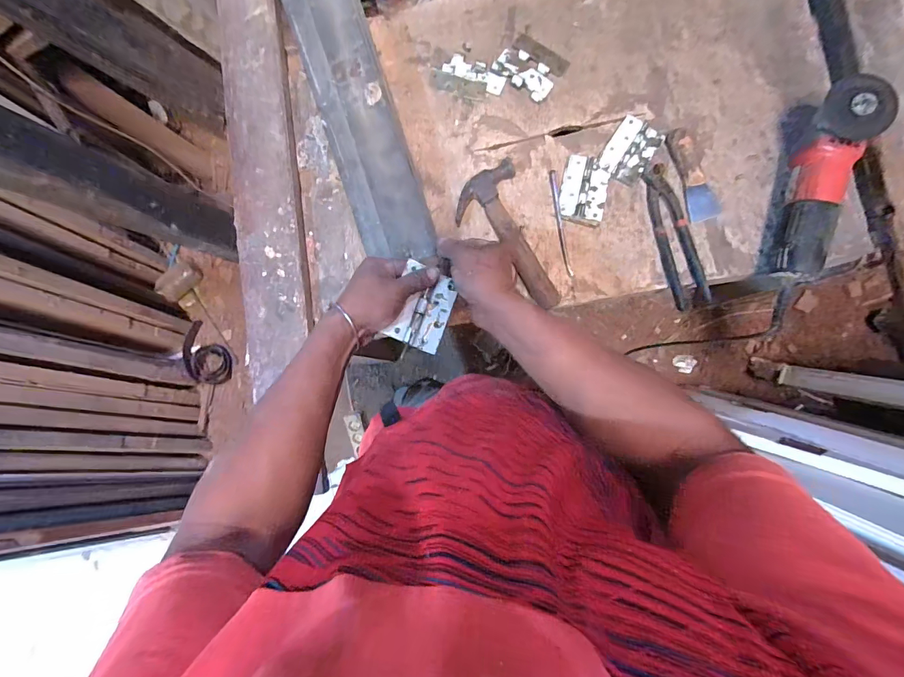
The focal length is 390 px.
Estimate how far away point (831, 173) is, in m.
0.49
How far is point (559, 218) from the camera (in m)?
0.61
